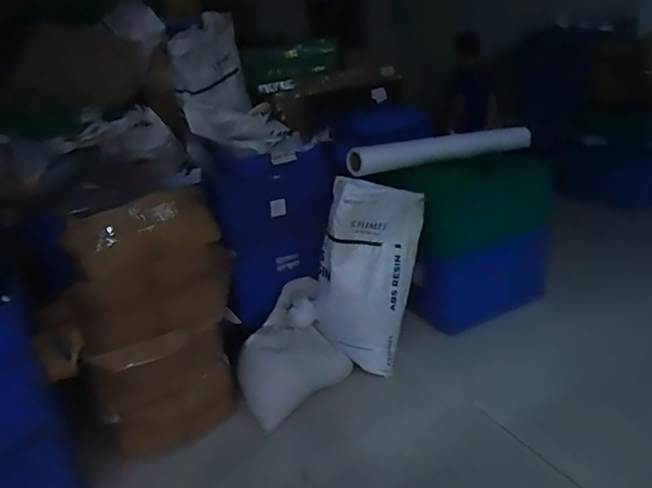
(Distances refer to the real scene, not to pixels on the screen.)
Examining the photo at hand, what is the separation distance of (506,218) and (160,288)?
1513 millimetres

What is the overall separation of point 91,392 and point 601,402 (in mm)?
2024

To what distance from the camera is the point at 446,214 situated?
6.769 ft

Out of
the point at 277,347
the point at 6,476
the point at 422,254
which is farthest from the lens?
the point at 422,254

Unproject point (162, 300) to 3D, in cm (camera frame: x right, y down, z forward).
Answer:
(-45.7, 15.7, 134.4)

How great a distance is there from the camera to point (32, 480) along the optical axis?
1.39 metres

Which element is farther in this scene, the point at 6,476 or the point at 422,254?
the point at 422,254

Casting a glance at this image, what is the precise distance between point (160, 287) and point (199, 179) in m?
0.57

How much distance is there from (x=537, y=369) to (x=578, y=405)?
220mm

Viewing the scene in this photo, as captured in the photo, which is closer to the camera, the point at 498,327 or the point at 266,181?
the point at 266,181

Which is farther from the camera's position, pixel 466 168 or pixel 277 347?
pixel 466 168

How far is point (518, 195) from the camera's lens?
84.41 inches

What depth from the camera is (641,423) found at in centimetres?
203.4

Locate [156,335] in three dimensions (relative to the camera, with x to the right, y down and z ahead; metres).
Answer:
(-0.507, 0.274, 1.438)

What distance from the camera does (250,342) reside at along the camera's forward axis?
5.683 ft

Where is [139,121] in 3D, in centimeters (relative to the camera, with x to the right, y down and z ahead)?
(-70.3, -46.2, 182.1)

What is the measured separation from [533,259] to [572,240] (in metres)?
0.24

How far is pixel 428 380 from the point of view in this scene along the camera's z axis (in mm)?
2137

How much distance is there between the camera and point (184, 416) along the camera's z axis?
1.60 meters

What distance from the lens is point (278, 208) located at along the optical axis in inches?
74.47

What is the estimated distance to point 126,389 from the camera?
4.852 feet

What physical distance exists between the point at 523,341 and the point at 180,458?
60.30 inches

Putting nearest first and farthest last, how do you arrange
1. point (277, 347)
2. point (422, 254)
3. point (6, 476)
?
point (6, 476)
point (277, 347)
point (422, 254)
